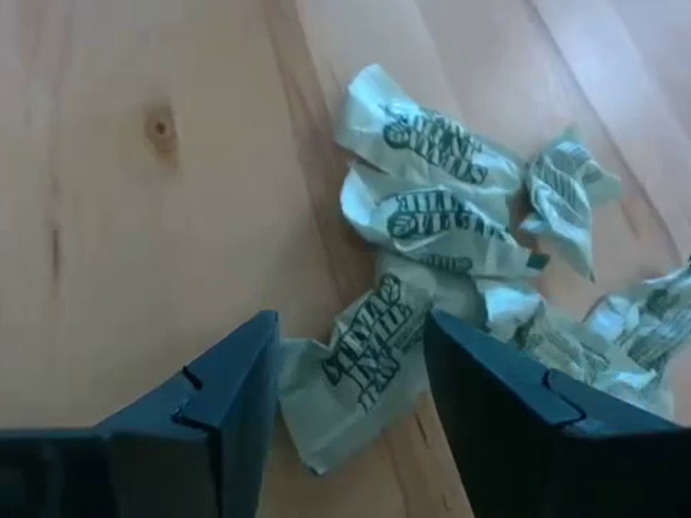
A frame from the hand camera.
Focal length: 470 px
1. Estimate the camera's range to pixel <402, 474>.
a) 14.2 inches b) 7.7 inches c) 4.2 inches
c)
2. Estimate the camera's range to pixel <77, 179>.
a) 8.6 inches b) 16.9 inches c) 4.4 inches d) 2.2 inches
c)
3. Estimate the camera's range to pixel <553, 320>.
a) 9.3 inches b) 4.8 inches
b)
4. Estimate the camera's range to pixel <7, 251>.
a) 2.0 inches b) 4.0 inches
b)
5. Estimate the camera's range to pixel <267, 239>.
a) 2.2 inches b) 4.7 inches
b)
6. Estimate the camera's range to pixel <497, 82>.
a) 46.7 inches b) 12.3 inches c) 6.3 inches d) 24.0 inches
c)
